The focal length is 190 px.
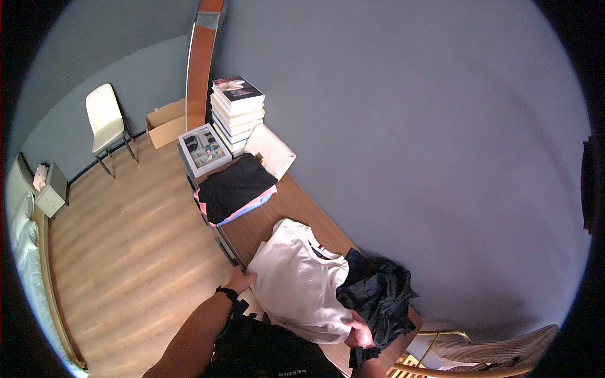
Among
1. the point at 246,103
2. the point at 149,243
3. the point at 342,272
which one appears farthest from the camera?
the point at 149,243

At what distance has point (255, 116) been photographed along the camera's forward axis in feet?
2.631

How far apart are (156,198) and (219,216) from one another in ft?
4.068

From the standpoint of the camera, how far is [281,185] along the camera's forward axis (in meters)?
0.841

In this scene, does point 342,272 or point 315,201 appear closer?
point 342,272

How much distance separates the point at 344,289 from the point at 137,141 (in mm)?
2258

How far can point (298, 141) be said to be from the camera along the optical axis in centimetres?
79.4

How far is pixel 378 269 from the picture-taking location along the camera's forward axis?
63.8cm

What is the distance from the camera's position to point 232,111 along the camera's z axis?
2.352 feet

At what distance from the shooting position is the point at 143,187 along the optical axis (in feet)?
4.565

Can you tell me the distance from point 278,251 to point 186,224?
109.3 centimetres

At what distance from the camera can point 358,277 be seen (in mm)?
631

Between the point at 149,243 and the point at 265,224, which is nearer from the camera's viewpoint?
the point at 265,224

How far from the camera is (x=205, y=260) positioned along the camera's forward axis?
3.941 ft

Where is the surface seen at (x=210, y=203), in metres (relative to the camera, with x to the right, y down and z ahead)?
(-0.343, 0.068, 0.670)

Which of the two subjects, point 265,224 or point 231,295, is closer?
point 231,295

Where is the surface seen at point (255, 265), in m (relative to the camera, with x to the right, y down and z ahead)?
(-0.162, 0.282, 0.628)

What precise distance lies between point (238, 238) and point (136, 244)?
1101 mm

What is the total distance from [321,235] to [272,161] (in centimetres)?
36.2

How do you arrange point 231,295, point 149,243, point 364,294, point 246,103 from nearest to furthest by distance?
point 231,295
point 364,294
point 246,103
point 149,243

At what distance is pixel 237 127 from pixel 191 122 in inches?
36.80

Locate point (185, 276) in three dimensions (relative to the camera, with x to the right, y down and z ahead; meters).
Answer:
(-0.814, 0.640, 1.061)

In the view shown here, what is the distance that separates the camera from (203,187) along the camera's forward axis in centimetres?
70.1
